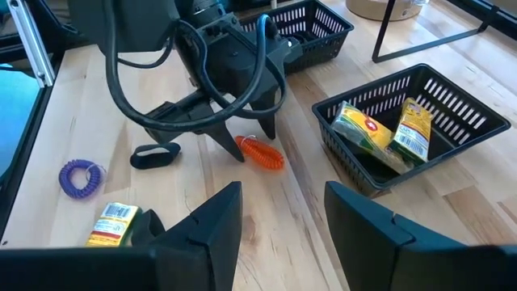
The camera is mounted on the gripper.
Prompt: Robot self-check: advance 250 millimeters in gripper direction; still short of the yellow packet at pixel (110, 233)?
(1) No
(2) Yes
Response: 1

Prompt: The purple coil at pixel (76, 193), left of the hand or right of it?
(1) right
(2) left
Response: 2

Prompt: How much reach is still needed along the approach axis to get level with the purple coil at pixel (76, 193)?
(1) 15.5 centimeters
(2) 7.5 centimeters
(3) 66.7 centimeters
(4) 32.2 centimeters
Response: 1

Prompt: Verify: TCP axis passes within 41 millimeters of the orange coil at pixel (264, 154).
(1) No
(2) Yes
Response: 1

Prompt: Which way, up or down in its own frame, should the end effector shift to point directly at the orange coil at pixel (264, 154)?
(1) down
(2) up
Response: 1

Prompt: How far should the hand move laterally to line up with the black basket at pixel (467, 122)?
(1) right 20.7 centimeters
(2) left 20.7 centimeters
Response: 1

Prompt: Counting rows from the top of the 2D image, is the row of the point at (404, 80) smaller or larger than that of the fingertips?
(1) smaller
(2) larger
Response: 1

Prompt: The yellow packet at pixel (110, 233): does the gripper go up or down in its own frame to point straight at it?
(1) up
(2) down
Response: 2

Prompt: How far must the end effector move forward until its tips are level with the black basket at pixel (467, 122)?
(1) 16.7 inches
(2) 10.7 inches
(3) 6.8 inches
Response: 3

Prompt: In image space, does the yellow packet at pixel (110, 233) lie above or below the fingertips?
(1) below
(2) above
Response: 1

